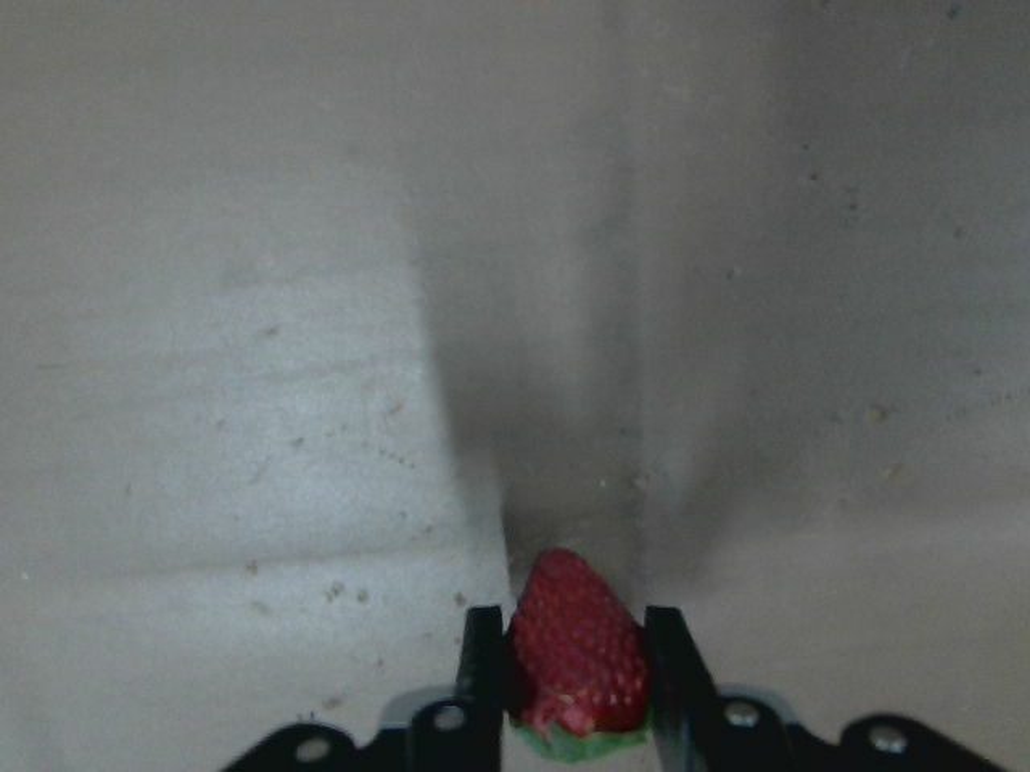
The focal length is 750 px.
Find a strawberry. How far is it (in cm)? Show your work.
Pixel: (573, 639)
Edges: (578, 555), (578, 735)
Size in the image = 735 − 555 = 180 px
True size ≈ 3.7 cm
Depth = focal length × true size / size in the image = 750 × 3.7 / 180 = 15.4 cm
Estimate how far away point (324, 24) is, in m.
0.136
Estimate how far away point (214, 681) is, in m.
0.174
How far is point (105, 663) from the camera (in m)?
0.171
